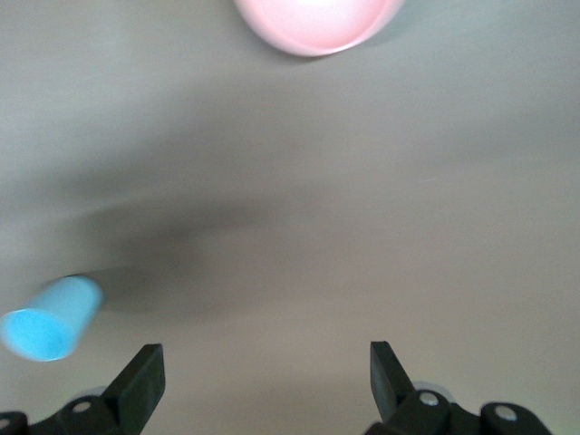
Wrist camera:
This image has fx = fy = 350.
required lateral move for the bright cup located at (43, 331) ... left
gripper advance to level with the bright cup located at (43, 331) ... 9.0 inches
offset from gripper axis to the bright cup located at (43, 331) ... left by 10.7 inches, down by 3.8 inches
